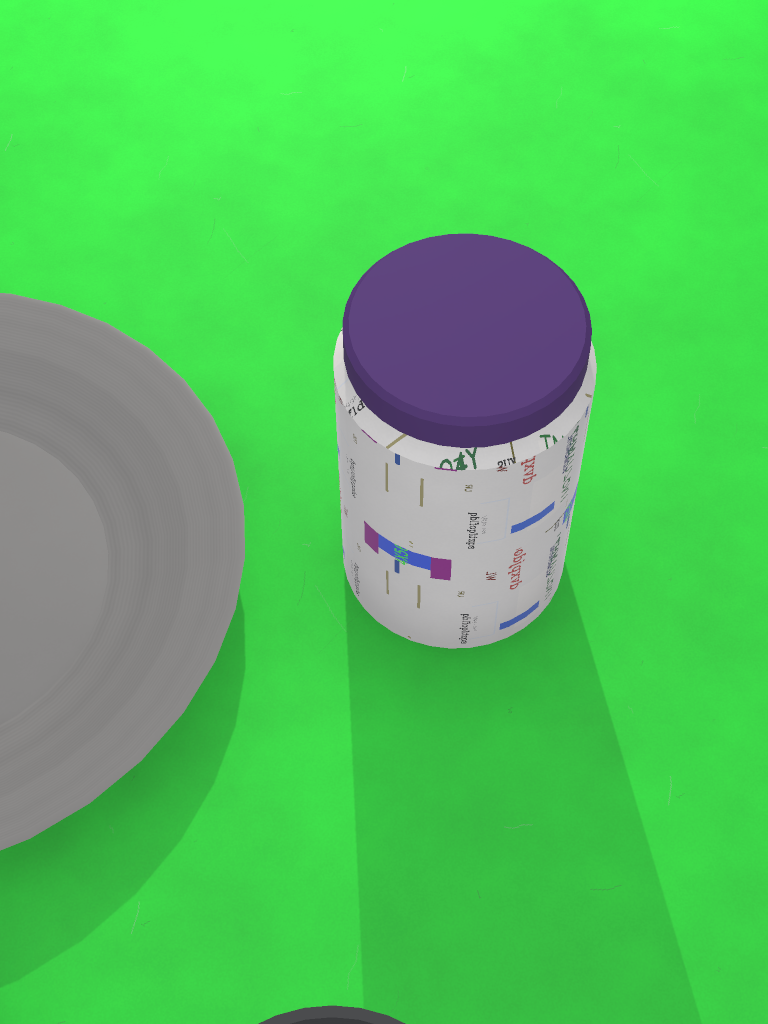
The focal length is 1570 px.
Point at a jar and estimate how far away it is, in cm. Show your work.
Position in the image: (460, 435)
Edges: (337, 445), (585, 436)
Span in pixels = √((585 - 337)² + (445 - 436)²) = 248 px
Physical span ≈ 8.1 cm
Distance = focal length · physical span / span in pixels = 1570 · 8.1 / 248 = 51.3 cm
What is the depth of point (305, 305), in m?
0.675
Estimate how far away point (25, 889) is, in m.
0.534
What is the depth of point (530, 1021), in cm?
50.9
